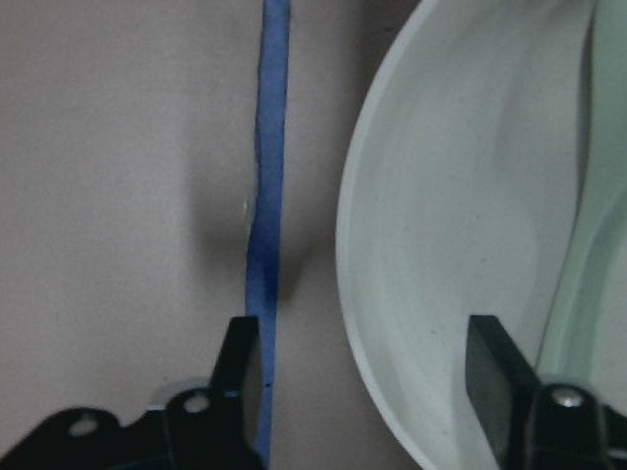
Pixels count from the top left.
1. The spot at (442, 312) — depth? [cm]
about 19.7 cm
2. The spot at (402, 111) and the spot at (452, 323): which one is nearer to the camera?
the spot at (402, 111)
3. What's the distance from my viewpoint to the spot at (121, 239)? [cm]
about 18.8 cm
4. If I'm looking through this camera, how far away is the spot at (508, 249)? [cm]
about 19.1 cm
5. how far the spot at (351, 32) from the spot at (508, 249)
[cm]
about 8.5 cm
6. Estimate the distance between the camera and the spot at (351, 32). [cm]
about 17.2 cm
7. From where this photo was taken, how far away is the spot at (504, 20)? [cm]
about 17.2 cm
